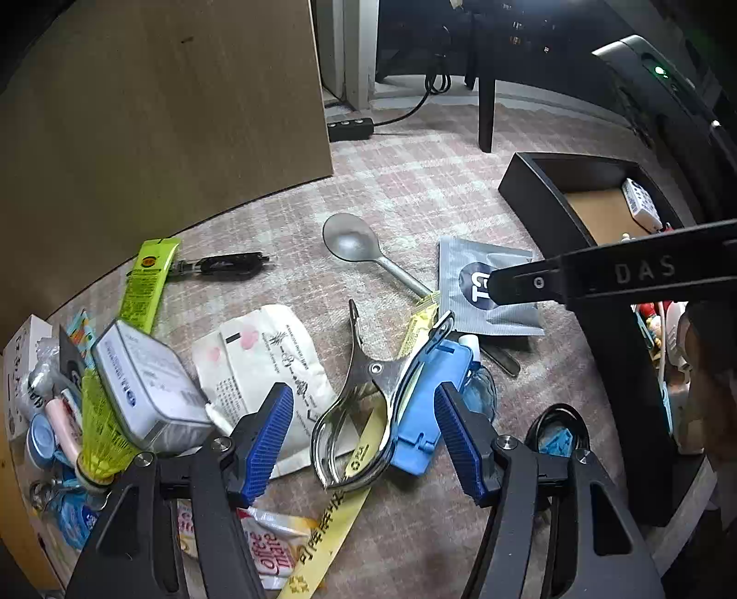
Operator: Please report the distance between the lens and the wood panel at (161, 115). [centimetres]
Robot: About 11.8cm.
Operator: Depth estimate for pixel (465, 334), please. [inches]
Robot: Pixel (465, 334) sits about 6.6in away.
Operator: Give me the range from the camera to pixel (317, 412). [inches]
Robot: I'd estimate 5.6in.
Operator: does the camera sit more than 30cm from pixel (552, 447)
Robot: no
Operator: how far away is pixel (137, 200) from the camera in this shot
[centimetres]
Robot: About 15.4cm.
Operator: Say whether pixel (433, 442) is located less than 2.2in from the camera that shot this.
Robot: no
